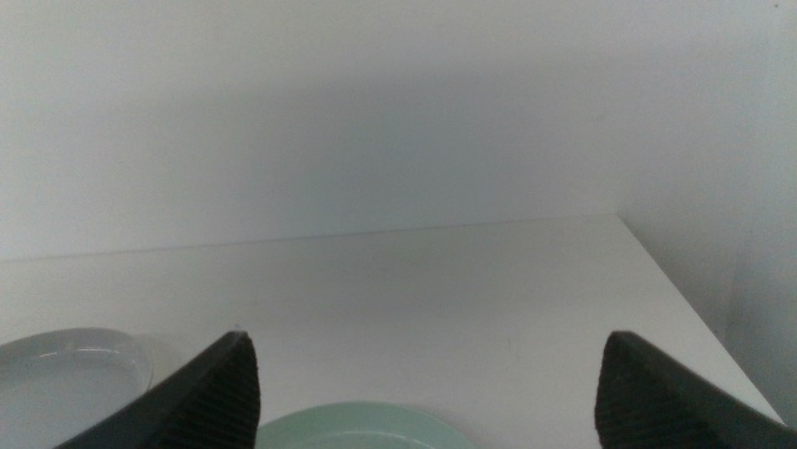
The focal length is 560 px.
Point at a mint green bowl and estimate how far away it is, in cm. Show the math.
Location: (350, 424)
Opposite edges: (265, 425), (446, 425)
Apparent size = 446 − 265 = 181 px
True size ≈ 11.2 cm
Distance = focal length × true size ÷ apparent size = 560 × 11.2 ÷ 181 = 34.7 cm
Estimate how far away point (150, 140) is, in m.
0.628
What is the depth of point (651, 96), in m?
0.598
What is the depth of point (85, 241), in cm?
68.1
